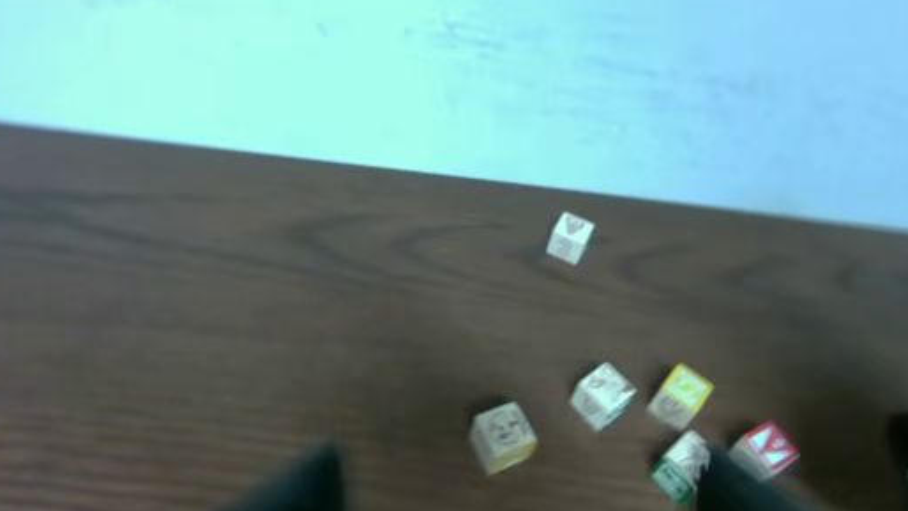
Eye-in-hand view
1. how much left or right till im lined up with the yellow-faced cube at 684,393
Options: 0.116 m to the left | 0.116 m to the right
0.116 m to the right
2. Compute the distance along the gripper's forward axis from the finger tips to the yellow-faced cube at 684,393.
Options: 0.262 m | 0.835 m | 0.467 m
0.262 m
